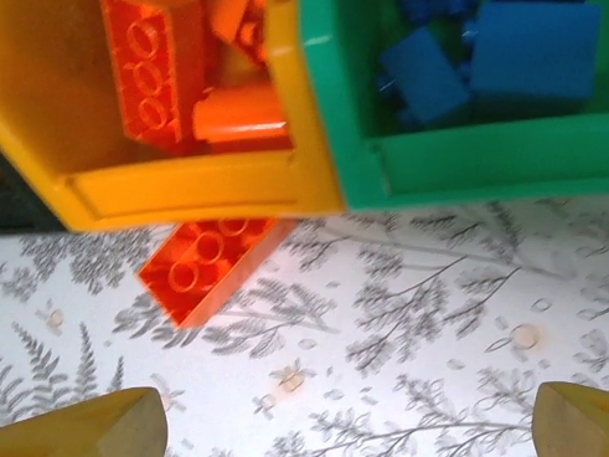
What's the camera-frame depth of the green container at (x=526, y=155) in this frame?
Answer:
0.143 metres
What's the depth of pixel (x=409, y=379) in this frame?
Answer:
0.190 metres
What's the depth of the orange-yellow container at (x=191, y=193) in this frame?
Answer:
0.185 metres
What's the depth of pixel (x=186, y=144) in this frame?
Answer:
0.208 metres
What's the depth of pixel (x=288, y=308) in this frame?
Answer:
0.210 metres
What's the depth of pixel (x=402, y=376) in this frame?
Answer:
0.191 metres
